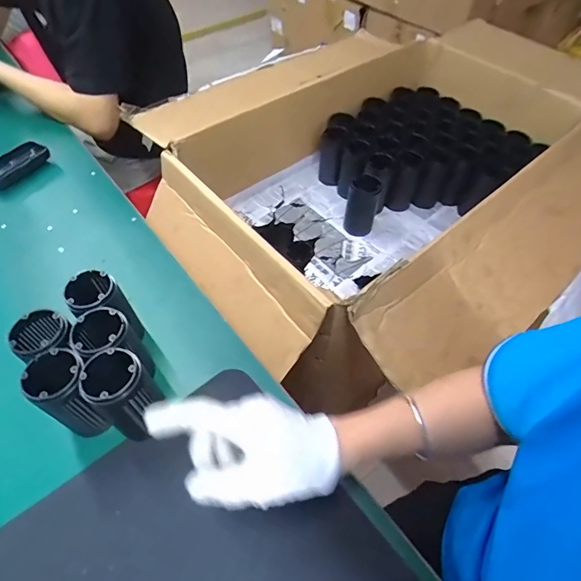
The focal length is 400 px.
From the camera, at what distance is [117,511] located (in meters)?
0.38

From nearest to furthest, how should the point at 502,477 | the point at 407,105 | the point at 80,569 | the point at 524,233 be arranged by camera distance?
the point at 80,569 < the point at 502,477 < the point at 524,233 < the point at 407,105

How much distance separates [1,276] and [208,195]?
0.32 m

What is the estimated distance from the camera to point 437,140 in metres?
0.78

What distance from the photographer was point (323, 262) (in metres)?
0.71

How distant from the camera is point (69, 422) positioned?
1.348 ft

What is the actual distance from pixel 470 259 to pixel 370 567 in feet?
1.24

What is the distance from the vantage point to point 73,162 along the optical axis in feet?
2.35

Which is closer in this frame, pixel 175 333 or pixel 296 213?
pixel 175 333

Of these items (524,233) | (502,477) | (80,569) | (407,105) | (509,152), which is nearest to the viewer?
(80,569)

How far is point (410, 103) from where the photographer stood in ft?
2.89

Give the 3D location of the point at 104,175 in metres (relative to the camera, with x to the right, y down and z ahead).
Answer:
(-0.324, -0.199, 0.699)

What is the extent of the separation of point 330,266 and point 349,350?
0.20 m

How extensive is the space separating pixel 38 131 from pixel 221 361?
0.64m

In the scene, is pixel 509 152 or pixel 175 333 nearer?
pixel 175 333

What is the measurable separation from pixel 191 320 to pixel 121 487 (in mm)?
198

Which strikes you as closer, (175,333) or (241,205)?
(175,333)

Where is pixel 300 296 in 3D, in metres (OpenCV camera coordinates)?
(0.012, 0.007, 0.466)

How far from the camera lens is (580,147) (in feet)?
2.13

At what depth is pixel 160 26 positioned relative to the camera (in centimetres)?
88.7

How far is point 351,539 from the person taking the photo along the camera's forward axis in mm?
379

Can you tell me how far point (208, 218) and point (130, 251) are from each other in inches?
4.99

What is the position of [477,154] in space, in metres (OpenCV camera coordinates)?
(0.358, -0.260, 0.768)
